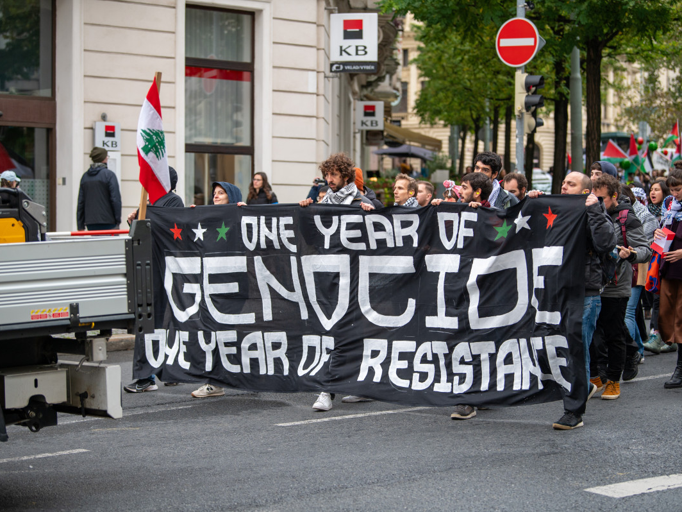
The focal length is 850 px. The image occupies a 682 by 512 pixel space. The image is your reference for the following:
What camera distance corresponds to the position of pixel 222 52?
15.7m

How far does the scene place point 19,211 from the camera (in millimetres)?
4975

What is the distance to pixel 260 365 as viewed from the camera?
6.96m

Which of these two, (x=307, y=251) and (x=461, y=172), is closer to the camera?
(x=307, y=251)

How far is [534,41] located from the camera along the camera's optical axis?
12462mm

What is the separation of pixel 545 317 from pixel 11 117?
10782 millimetres

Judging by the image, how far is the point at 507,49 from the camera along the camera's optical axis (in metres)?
12.6

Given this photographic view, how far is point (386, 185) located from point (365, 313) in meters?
13.1

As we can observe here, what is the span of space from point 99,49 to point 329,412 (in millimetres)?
9583

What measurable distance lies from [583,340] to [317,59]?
433 inches

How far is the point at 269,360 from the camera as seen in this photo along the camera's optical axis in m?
6.94

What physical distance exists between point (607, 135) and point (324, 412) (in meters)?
53.4

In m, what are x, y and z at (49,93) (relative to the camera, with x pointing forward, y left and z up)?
(14.48, 4.95, 2.75)

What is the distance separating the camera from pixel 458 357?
6.35m

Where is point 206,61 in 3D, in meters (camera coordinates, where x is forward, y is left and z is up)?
(15.56, 2.46, 3.54)

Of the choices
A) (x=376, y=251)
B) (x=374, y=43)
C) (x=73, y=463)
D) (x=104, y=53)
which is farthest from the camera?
(x=374, y=43)

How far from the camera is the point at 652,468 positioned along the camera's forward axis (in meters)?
5.15

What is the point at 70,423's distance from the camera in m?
6.67

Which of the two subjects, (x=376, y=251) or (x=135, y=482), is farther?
(x=376, y=251)

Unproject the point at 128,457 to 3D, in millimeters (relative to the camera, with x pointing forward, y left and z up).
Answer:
(5613, 1396, -1320)

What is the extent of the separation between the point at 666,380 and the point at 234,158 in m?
9.77

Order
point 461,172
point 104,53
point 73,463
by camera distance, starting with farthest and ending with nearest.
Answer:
point 461,172 → point 104,53 → point 73,463

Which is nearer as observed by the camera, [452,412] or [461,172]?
[452,412]
